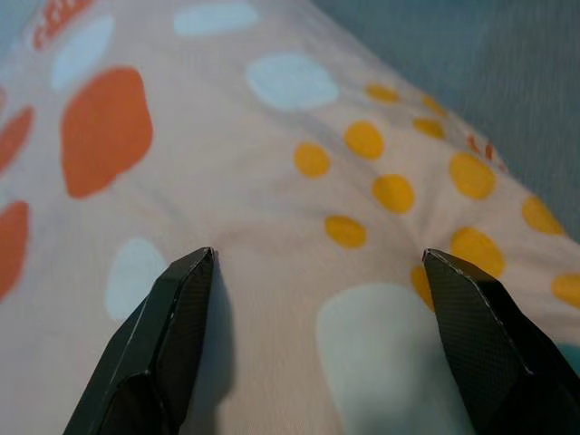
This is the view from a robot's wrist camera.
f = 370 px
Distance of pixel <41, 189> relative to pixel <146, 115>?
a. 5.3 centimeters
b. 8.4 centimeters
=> a. 5.3 centimeters
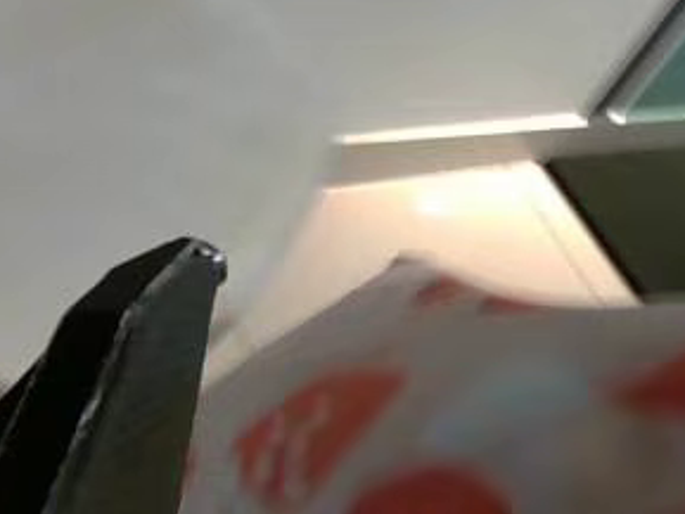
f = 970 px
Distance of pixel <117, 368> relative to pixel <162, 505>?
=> 1.7 centimeters
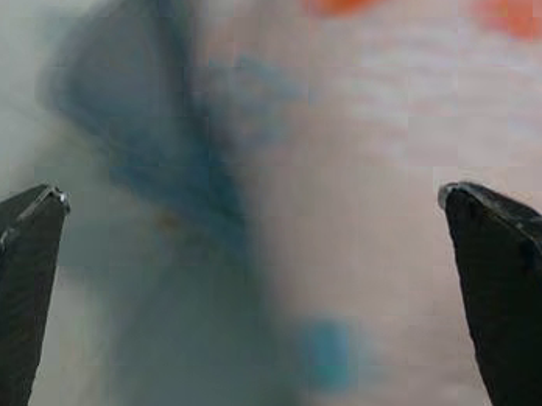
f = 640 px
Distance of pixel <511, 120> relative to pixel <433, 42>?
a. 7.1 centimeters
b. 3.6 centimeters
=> a. 7.1 centimeters
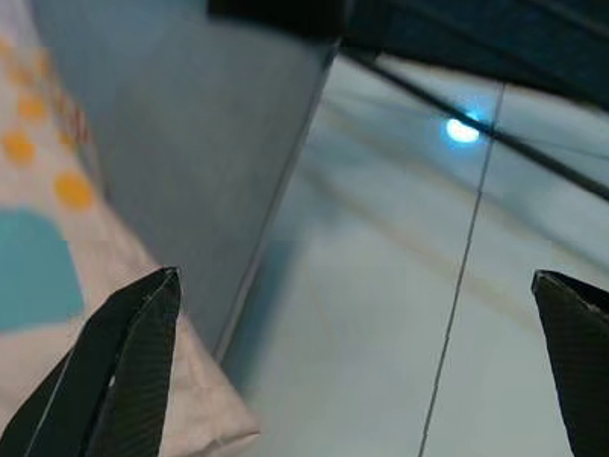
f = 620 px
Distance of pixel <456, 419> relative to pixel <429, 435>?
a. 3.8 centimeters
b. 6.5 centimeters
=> a. 3.8 centimeters
